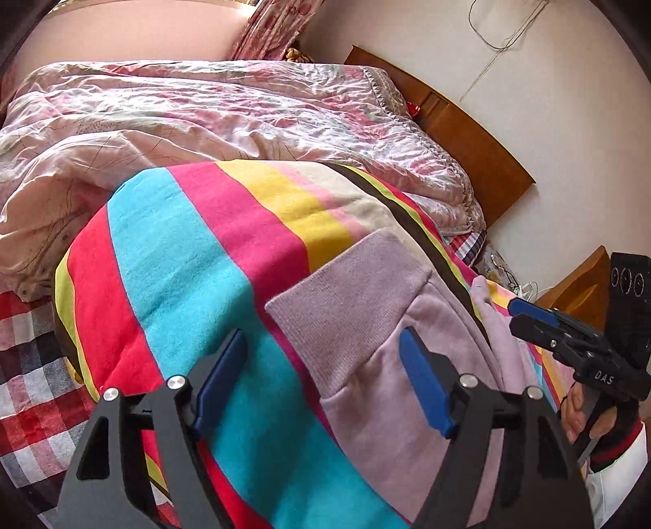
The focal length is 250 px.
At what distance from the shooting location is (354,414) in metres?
0.124

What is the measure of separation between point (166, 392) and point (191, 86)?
0.922 meters

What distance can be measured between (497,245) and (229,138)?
1538 mm

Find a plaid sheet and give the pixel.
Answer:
(28, 366)

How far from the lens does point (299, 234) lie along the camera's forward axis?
0.543 ft

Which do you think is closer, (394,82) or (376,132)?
(376,132)

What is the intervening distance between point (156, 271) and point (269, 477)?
0.444 feet

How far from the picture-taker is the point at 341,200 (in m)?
0.225

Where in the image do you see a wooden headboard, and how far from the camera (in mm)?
(459, 130), 1151 mm

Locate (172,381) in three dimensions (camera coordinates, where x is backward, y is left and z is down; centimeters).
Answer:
(-6.9, 5.3, 3.9)

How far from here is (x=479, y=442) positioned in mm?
44

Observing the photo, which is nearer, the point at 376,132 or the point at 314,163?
the point at 314,163

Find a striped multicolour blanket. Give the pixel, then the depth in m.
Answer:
[195,260], 0.134 m

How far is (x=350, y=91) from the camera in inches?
42.75

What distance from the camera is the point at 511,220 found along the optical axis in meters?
1.181

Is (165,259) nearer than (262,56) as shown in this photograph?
Yes

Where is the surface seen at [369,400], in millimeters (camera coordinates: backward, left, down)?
(-130, -26, 77)

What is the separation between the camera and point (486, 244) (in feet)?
4.048

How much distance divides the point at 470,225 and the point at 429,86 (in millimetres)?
913

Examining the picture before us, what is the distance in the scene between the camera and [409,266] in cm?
20.0
